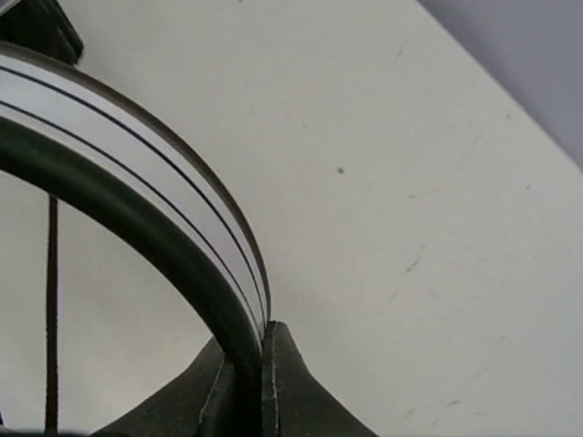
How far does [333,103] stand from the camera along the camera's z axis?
1.923 feet

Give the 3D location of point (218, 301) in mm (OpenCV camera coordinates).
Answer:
(-14, 16, 107)

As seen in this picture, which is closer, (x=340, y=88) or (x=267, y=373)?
(x=267, y=373)

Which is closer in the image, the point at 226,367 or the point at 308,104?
the point at 226,367

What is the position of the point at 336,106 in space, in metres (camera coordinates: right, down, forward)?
(0.044, -0.110, 0.586)

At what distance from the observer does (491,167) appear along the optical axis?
59.9 cm

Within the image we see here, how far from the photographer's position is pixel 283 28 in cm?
60.8

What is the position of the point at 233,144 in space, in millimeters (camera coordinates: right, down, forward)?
(-54, -68, 544)

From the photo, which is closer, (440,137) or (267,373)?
(267,373)

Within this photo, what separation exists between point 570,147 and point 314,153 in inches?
11.19

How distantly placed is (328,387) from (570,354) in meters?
0.242

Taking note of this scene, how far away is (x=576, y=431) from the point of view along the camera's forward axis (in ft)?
1.664

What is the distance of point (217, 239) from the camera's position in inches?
4.55

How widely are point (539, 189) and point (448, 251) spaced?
0.436ft

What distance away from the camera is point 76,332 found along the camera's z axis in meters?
0.446

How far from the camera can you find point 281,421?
0.082 meters

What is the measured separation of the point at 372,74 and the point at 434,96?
0.227 ft

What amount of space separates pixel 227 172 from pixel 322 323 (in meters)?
0.162

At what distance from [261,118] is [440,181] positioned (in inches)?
7.36

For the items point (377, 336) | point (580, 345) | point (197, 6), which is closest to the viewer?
point (377, 336)

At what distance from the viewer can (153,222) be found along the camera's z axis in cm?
9.9

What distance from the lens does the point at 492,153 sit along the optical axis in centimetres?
60.6

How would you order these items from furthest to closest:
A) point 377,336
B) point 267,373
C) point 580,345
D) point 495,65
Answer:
point 495,65 > point 580,345 > point 377,336 > point 267,373
